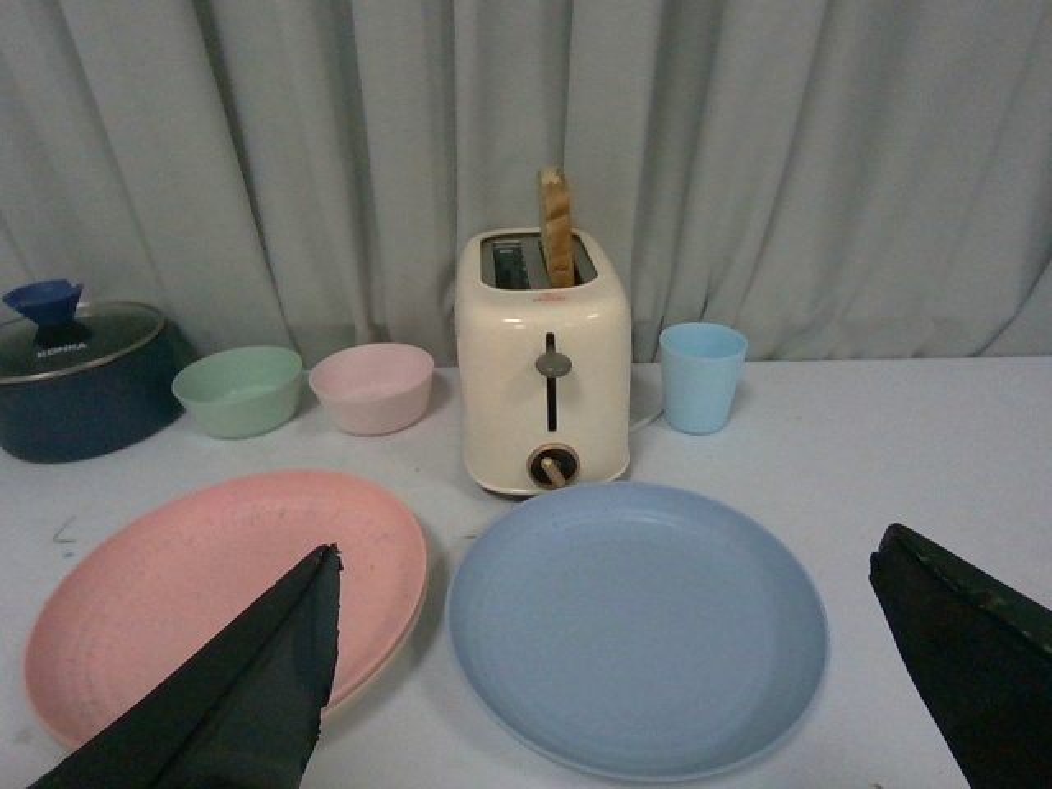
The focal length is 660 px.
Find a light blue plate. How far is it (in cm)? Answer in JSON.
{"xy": [636, 628], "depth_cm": 40.7}
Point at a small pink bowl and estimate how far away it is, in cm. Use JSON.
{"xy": [370, 406], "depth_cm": 59.7}
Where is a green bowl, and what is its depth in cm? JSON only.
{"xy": [214, 387], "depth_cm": 66.0}
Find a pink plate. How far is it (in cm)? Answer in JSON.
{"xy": [148, 599], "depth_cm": 43.0}
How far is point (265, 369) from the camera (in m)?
0.683
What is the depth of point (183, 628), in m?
0.412
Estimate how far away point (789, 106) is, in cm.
56.2
